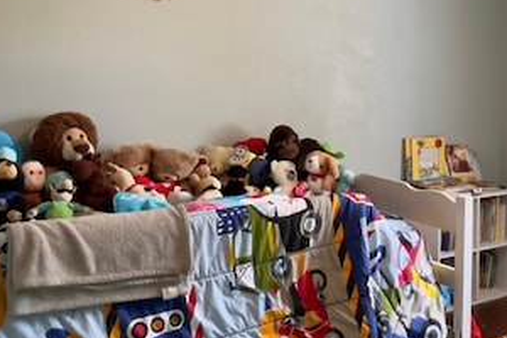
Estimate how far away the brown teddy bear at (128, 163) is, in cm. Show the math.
Opposite edges: (105, 159), (151, 159)
Actual size: about 17.7 cm
Apparent size = 151 - 105 = 46 px
Focal length: about 660 px
Depth = focal length * actual size / apparent size = 660 * 17.7 / 46 = 254.0 cm
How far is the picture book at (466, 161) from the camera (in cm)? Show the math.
Opposite edges: (464, 144), (464, 183)
Actual size: about 22.6 cm
Apparent size = 183 - 144 = 39 px
Depth = focal length * actual size / apparent size = 660 * 22.6 / 39 = 382.5 cm
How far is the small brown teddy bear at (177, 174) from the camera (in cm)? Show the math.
Opposite edges: (174, 148), (174, 202)
Actual size: about 21.8 cm
Apparent size = 202 - 148 = 54 px
Depth = focal length * actual size / apparent size = 660 * 21.8 / 54 = 266.4 cm
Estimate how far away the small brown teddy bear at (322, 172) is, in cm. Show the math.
Opposite edges: (322, 150), (322, 193)
Actual size: about 18.5 cm
Apparent size = 193 - 150 = 43 px
Depth = focal length * actual size / apparent size = 660 * 18.5 / 43 = 284.0 cm
